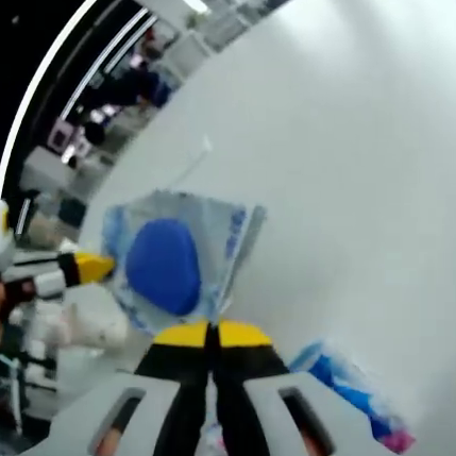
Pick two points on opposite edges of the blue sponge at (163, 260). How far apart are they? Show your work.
Real size ≈ 7.2 cm
Edges: (163, 219), (163, 308)
Size in pixels = 308 - 219 = 89 px
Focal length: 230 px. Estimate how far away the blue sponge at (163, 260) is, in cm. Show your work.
Distance from the camera = focal length * real size / size in pixels = 230 * 7.2 / 89 = 18.6 cm
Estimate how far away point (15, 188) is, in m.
3.536
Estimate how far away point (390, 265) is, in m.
0.111
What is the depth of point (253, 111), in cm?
31.8
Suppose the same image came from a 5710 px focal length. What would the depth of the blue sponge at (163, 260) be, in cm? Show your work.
Distance from the camera = focal length * real size / size in pixels = 5710 * 7.2 / 89 = 461.9 cm
